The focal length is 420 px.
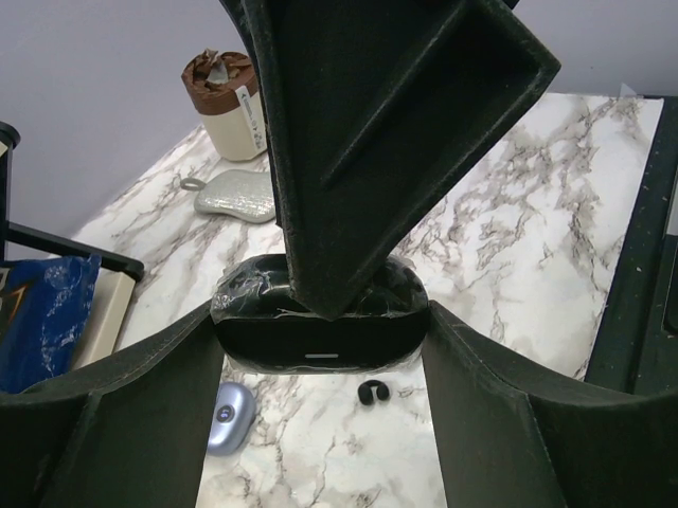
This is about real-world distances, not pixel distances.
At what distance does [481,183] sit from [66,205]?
61.7 cm

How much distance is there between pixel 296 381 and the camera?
0.39m

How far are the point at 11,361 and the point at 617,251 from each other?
604 millimetres

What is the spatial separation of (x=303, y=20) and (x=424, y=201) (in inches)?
1.88

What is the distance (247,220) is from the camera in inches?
21.64

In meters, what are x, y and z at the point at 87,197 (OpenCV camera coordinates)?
(-0.411, -0.100, 0.664)

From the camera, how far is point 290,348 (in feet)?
0.40

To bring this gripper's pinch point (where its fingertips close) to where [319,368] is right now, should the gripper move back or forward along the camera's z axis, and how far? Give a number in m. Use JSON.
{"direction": "back", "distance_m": 0.021}

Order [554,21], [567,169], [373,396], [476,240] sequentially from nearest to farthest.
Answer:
[373,396] < [476,240] < [567,169] < [554,21]

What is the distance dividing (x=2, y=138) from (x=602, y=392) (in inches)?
19.10

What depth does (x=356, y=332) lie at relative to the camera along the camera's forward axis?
0.395 feet

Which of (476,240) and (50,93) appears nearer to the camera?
(476,240)

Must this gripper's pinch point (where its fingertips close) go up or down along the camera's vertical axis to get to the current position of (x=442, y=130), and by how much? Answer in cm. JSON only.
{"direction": "up", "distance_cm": 4.9}

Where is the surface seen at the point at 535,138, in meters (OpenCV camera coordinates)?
(0.248, -0.155, 0.527)

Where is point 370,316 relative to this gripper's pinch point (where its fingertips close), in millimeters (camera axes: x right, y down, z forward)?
(14, -2, -31)

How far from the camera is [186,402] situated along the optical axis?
108 mm

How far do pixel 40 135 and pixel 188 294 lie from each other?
0.34 metres

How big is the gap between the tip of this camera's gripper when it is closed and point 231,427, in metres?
0.25

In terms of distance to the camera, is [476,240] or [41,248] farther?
[41,248]

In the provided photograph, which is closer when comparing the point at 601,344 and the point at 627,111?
the point at 601,344

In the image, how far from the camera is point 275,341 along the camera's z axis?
0.12m

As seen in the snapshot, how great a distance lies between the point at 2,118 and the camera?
54.9 centimetres

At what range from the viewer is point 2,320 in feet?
1.41

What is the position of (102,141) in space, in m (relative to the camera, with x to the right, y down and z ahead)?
(-0.384, -0.189, 0.659)

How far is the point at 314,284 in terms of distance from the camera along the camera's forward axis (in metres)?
0.11

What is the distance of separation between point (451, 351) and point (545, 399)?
4.3cm

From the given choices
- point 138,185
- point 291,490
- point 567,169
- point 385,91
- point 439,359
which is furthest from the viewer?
point 138,185
